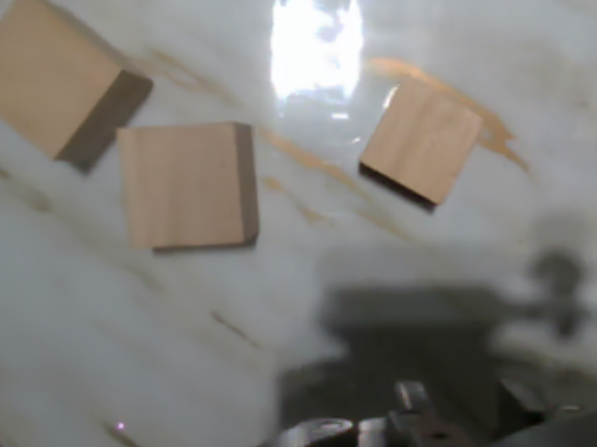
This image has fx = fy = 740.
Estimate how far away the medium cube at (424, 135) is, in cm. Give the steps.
Actual size ≈ 5.0 cm
Edges: (400, 184), (446, 95)
Apparent size = √((446 - 400)² + (184 - 95)²) = 100 px
Distance from the camera = focal length × actual size / apparent size = 740 × 5.0 / 100 = 37.0 cm
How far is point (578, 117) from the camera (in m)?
0.42
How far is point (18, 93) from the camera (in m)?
0.36
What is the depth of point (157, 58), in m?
0.42
